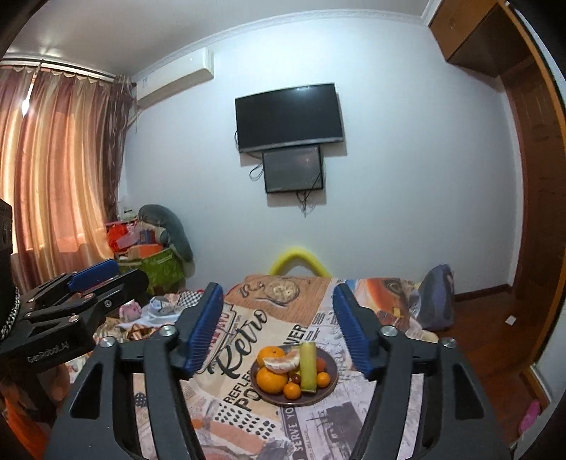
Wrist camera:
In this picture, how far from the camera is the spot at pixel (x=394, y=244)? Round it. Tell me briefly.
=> The camera is separated from the spot at pixel (x=394, y=244) by 139 cm.
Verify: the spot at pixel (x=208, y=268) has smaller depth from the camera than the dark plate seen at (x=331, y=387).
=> no
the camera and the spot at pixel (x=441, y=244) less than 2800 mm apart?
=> yes
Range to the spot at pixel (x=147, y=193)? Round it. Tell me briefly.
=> The distance from the camera to the spot at pixel (x=147, y=193) is 178 cm.
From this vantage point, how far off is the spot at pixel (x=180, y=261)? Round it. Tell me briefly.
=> The spot at pixel (x=180, y=261) has a depth from the camera of 179 cm.
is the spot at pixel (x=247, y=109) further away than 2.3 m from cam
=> no
